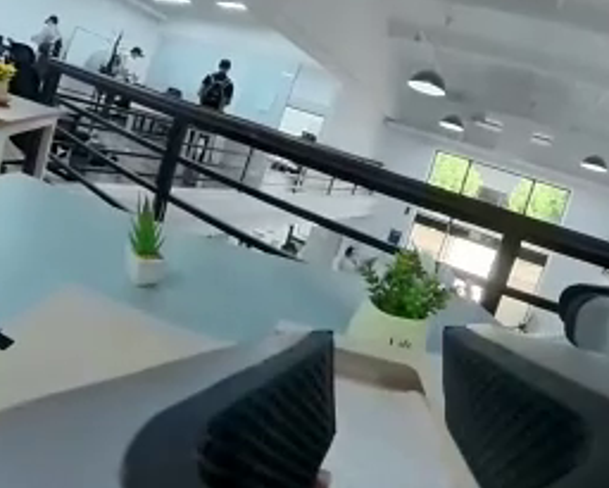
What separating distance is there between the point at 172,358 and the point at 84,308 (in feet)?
0.445

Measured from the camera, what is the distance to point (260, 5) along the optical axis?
323.1cm

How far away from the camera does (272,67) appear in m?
5.486

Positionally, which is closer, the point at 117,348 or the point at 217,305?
the point at 117,348

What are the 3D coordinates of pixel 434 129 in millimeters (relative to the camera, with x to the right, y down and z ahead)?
(2293, -2014, 5886)

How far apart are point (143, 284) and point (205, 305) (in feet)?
0.322

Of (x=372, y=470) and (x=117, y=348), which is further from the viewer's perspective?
(x=117, y=348)

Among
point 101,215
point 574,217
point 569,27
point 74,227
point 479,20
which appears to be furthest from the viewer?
point 574,217

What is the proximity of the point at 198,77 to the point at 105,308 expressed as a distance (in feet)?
19.273

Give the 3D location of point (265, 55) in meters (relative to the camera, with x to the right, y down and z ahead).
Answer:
(-0.756, -3.041, 5.454)

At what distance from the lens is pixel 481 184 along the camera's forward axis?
19.158ft

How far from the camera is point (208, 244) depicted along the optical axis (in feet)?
2.633

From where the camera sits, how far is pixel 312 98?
220.09 inches

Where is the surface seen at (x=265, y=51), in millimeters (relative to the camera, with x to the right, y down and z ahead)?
(-760, -3114, 5422)

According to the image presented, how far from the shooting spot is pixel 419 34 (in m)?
4.966

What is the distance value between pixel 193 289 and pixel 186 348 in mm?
160

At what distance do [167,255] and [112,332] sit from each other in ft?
0.863

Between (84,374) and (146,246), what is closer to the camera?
(84,374)

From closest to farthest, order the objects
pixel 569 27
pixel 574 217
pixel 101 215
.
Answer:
pixel 101 215 → pixel 569 27 → pixel 574 217

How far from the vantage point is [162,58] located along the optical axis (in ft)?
18.618

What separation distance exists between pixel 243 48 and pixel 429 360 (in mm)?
6035

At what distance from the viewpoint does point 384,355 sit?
17.88 inches

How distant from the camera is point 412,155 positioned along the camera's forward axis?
6.090 metres
